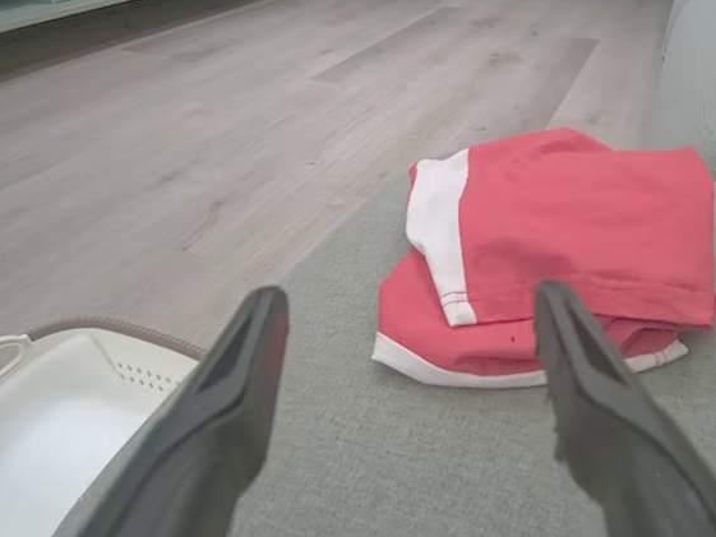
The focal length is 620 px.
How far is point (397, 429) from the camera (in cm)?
27.7
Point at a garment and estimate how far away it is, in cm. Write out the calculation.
Pixel: (545, 207)
Opposite edges: (399, 264), (711, 250)
Span in the image = √((711 − 399)² + (264 − 250)²) = 312 px
Real span ≈ 15.7 cm
Depth = focal length × real span / span in the image = 620 × 15.7 / 312 = 31.2 cm
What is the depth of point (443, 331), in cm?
29.7
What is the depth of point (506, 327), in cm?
29.5
